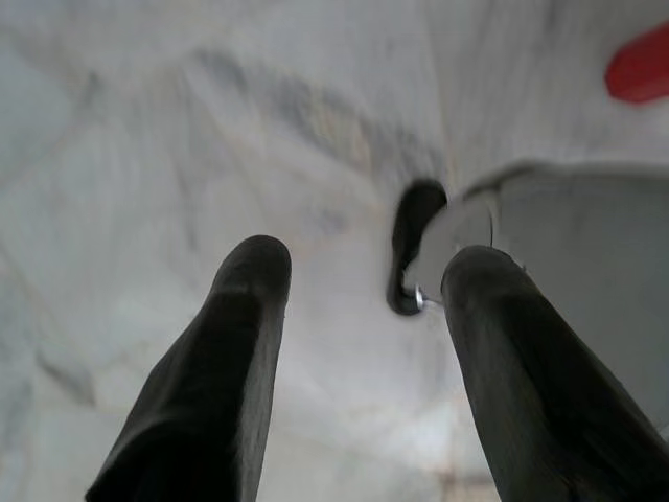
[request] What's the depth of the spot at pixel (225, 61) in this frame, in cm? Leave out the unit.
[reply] 59.0
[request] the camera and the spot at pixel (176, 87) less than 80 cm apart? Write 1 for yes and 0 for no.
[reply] 1
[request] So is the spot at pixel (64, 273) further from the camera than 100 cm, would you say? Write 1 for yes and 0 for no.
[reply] 0
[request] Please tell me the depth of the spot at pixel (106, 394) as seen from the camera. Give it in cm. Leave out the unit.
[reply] 67.0
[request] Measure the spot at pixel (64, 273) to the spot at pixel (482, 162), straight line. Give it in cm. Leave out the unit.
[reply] 64.4
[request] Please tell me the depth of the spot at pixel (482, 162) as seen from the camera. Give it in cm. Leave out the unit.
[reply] 59.0
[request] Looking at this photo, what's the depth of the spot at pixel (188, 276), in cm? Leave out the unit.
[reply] 63.3
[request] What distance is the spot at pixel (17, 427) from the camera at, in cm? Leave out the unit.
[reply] 69.0
